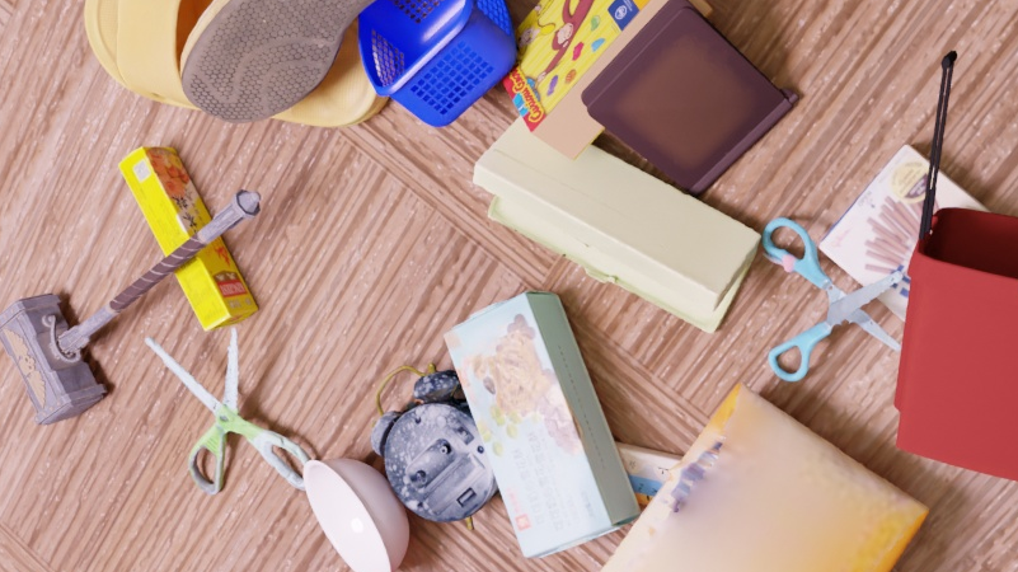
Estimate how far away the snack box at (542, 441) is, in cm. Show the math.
Edges: (494, 304), (586, 542)
Physical span across the line of sight ≈ 17.8 cm
Span in pixels = √((586 − 494)² + (542 − 304)²) = 255 px
Focal length ≈ 1170 px
Depth = focal length × physical span ÷ span in pixels = 1170 × 17.8 ÷ 255 = 81.7 cm
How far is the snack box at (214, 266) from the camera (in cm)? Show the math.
Edges: (142, 147), (233, 324)
Physical span across the line of sight ≈ 15.6 cm
Span in pixels = √((233 − 142)² + (324 − 147)²) = 199 px
Depth = focal length × physical span ÷ span in pixels = 1170 × 15.6 ÷ 199 = 91.7 cm
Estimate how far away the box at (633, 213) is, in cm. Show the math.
Edges: (483, 154), (739, 287)
Physical span across the line of sight ≈ 19.3 cm
Span in pixels = √((739 − 483)² + (287 − 154)²) = 288 px
Depth = focal length × physical span ÷ span in pixels = 1170 × 19.3 ÷ 288 = 78.4 cm
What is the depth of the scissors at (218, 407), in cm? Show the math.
Edges: (146, 339), (303, 489)
Physical span across the line of sight ≈ 17.2 cm
Span in pixels = √((303 − 146)² + (489 − 339)²) = 217 px
Depth = focal length × physical span ÷ span in pixels = 1170 × 17.2 ÷ 217 = 92.7 cm
